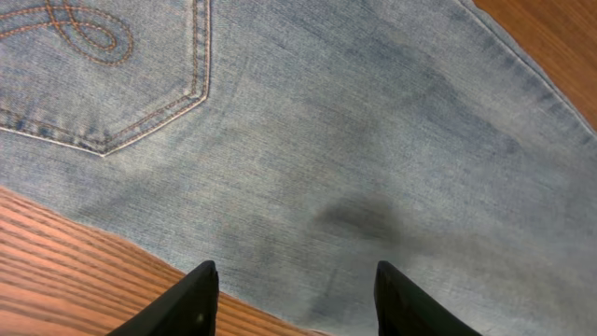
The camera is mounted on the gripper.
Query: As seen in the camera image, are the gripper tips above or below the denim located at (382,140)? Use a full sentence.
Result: In the camera image, the gripper tips are below the denim located at (382,140).
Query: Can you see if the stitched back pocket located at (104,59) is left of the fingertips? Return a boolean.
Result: True
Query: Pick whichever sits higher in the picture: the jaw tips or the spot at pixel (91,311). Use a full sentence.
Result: In the picture, the jaw tips appear higher than the spot at pixel (91,311).
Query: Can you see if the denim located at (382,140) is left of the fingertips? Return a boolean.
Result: False
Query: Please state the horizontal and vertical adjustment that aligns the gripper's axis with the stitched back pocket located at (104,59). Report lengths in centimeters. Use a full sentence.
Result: To center the stitched back pocket located at (104,59) on the tool axis, the gripper moves 10.6 cm to the left and 5.4 cm up.
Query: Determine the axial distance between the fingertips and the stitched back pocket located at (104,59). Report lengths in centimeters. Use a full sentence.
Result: The fingertips would draw level with the stitched back pocket located at (104,59) after a forward move of 10.3 cm.
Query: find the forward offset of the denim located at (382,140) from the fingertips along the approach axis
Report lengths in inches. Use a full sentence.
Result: Depth-wise, along the approach, the denim located at (382,140) lies in front of the fingers by 5.2 in.
